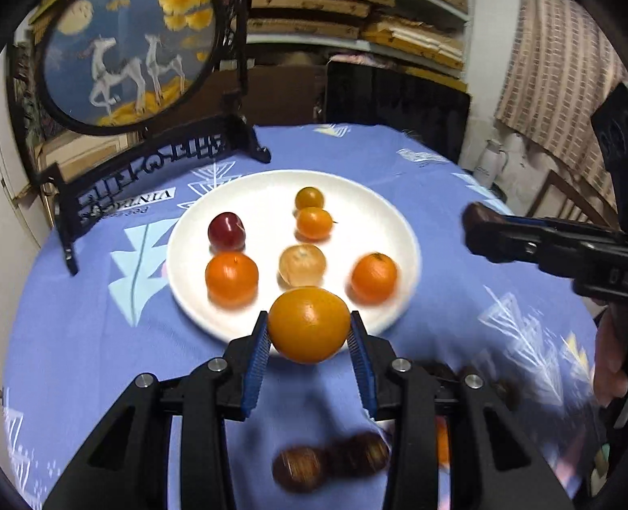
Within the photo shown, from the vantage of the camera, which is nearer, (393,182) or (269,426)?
(269,426)

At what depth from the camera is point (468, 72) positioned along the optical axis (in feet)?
3.562

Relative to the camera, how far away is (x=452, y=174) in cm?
46.1

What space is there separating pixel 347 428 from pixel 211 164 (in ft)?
1.515

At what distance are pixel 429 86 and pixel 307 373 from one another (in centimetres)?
148.8

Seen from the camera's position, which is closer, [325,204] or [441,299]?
[441,299]

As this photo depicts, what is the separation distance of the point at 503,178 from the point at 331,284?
151.1 cm

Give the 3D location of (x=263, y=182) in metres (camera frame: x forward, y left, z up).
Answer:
(0.325, 0.068, 0.100)

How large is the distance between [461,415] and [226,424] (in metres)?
0.161

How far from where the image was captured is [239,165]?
1.391 ft

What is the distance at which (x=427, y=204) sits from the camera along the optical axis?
370 mm

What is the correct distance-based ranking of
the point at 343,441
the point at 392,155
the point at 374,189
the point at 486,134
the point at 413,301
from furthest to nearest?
the point at 486,134, the point at 392,155, the point at 374,189, the point at 413,301, the point at 343,441

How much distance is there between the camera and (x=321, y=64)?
0.971 meters

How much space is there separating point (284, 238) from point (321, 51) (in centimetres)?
122.2

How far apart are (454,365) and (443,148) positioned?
155.6 cm

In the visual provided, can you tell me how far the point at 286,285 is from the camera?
23.6 cm

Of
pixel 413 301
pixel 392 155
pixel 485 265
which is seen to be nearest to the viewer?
pixel 413 301

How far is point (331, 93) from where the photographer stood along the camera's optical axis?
966 mm

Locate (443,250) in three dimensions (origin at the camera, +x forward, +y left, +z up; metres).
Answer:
(0.298, -0.171, 0.006)

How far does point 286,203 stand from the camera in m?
0.321

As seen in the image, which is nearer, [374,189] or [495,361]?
[495,361]

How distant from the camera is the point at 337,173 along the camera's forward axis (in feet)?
1.354

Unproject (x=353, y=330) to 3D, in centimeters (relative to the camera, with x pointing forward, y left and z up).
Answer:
(10.7, -1.8, -3.4)
